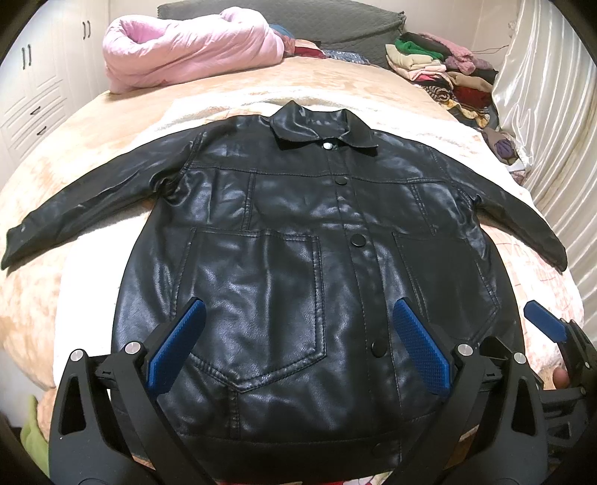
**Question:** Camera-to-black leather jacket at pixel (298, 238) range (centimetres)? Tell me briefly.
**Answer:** Somewhere near 23.1 centimetres.

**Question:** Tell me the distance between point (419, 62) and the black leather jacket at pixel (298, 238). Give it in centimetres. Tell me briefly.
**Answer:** Around 177.3 centimetres, point to point.

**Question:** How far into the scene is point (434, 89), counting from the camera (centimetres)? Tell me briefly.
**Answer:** About 116.5 centimetres from the camera.

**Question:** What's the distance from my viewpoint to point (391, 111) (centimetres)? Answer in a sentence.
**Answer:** It's roughly 57.3 centimetres from the lens.

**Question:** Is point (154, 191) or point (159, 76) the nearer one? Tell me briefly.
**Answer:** Closer: point (154, 191)

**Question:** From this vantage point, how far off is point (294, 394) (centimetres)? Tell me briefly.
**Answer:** About 13.8 centimetres.

